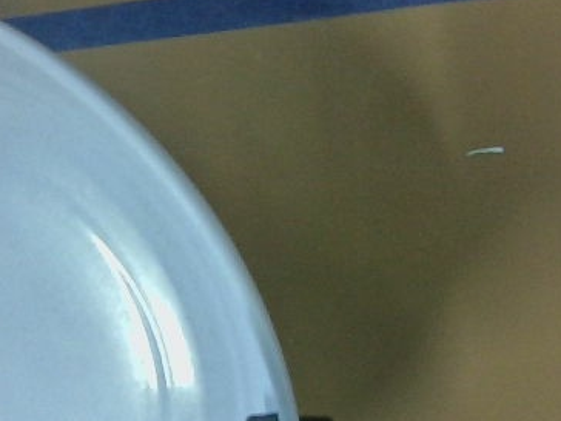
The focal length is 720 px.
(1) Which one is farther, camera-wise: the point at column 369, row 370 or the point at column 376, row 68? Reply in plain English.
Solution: The point at column 369, row 370 is the more distant one.
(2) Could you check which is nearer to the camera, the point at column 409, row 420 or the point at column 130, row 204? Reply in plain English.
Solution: Closer: the point at column 130, row 204
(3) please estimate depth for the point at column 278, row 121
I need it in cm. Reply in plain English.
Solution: Looks like 18.1 centimetres.
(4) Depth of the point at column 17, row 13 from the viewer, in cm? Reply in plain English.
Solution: It's about 17.9 centimetres away.
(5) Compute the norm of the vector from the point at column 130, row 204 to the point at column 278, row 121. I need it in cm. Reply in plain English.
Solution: Roughly 4.5 centimetres in a straight line.
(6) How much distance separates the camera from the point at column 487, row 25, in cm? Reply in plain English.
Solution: Maybe 16.8 centimetres.
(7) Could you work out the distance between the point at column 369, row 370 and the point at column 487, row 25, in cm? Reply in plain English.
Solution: Roughly 9.6 centimetres.
